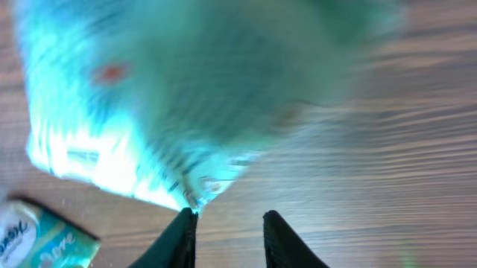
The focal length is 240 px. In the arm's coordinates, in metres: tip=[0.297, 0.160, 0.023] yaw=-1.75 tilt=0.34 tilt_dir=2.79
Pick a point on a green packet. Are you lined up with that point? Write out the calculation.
Green packet: at (43, 243)
Where the gripper would land: (240, 163)
Error right in the picture ≈ -0.129 m
Error up in the picture ≈ -0.073 m
Picture right, in the arm's axes = (cos(yaw), sin(yaw)) = (cos(-1.75), sin(-1.75)) = (-0.178, -0.984)
Picture up, in the arm's axes = (-sin(yaw), cos(yaw)) = (0.984, -0.178)
Move = error right × picture right + error up × picture up = -0.129 × (-0.178, -0.984) + (-0.073) × (0.984, -0.178) = (-0.049, 0.140) m
Goal = tip + move = (0.297, 0.160) + (-0.049, 0.140) = (0.248, 0.300) m
Length of the move = √((-0.049)² + 0.140²) = 0.148 m
Lined up (within 0.02 m)? 0.148 ≥ 0.02, so no
